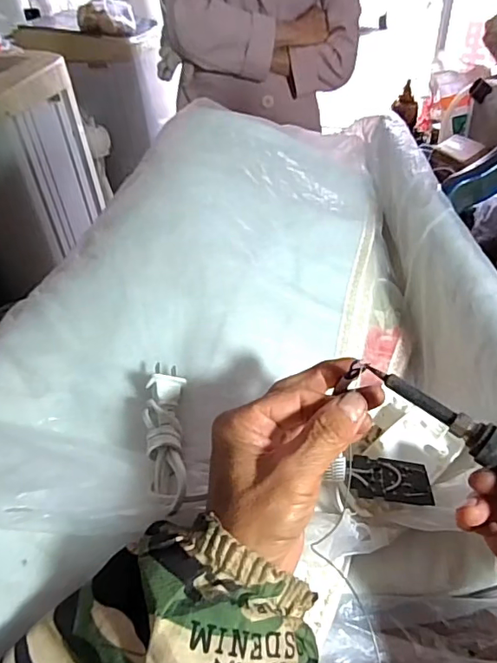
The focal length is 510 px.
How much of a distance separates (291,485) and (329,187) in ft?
1.372

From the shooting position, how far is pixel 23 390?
15.12 inches

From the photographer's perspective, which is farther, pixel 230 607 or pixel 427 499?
pixel 427 499

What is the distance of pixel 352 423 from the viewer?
272mm

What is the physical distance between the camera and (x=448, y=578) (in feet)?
1.089

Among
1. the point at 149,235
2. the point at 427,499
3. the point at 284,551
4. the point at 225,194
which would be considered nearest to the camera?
the point at 284,551

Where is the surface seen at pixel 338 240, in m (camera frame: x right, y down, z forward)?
(0.096, -0.087, 0.530)

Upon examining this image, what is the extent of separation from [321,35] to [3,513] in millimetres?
1102

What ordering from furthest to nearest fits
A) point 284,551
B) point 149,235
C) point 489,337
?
point 149,235
point 489,337
point 284,551

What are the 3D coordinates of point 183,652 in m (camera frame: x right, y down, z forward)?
(-0.028, 0.145, 0.213)

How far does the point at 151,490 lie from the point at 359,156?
49.1 centimetres

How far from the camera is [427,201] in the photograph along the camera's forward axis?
521 mm

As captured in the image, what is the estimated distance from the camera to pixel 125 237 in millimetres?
483

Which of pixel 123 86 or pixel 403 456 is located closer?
pixel 403 456

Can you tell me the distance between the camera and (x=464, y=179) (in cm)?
53.5

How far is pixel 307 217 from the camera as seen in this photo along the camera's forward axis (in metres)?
0.541

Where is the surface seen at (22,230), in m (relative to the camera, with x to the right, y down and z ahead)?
(-0.678, -0.287, 1.676)

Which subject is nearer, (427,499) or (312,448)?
(312,448)

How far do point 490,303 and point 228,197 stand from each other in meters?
0.268

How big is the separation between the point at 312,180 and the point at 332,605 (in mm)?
438

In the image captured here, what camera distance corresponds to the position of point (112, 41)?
7.019ft

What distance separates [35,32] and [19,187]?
77.5cm

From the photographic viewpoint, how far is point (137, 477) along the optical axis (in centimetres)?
33.2
